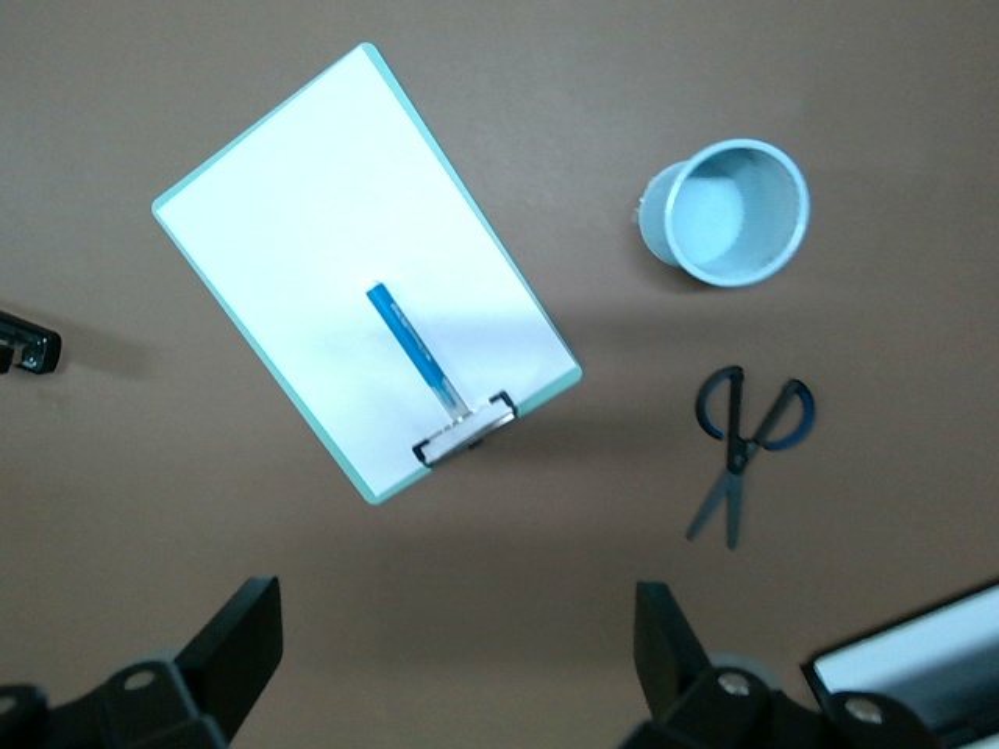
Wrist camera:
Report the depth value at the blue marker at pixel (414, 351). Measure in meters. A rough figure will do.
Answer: about 0.49 m
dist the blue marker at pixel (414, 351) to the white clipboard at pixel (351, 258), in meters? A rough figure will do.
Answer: about 0.09 m
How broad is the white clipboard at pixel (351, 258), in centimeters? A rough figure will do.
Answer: about 31 cm
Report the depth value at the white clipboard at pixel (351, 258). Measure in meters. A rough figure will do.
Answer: about 0.49 m
